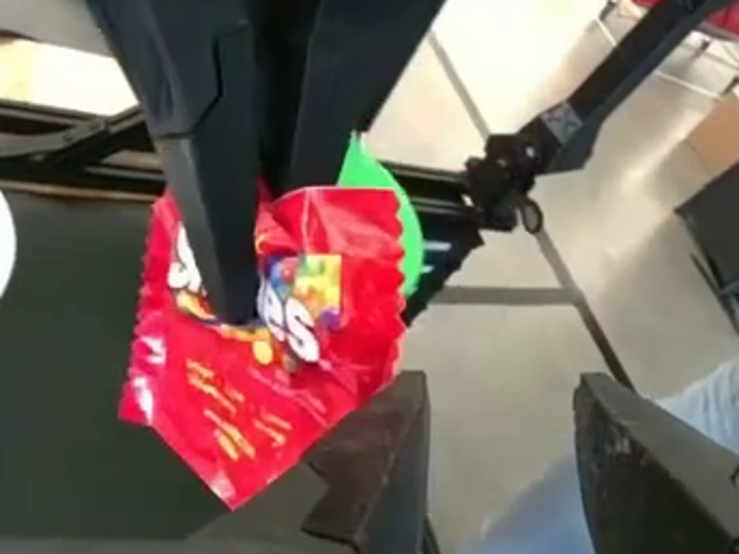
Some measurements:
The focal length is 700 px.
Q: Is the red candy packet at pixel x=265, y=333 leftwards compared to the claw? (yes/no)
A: Yes
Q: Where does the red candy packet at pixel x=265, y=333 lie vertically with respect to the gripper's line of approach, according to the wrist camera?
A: 0.4 cm up.
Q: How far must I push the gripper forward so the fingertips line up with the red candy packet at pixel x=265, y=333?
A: 1.9 cm or so.
